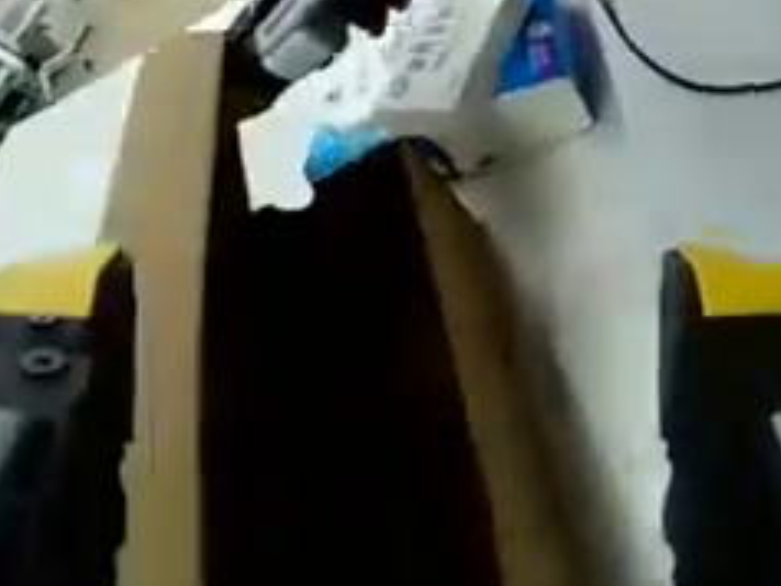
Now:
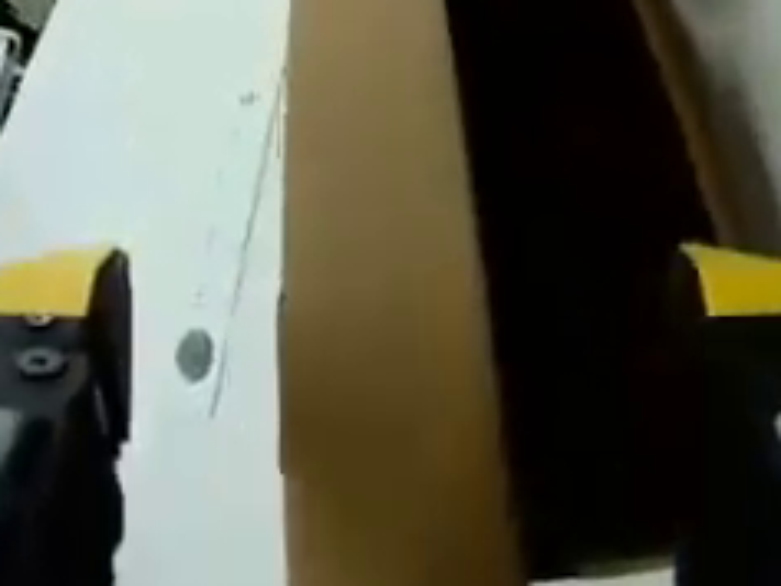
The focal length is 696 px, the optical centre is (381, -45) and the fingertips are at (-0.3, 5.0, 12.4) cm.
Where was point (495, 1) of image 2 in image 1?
[326, 237]
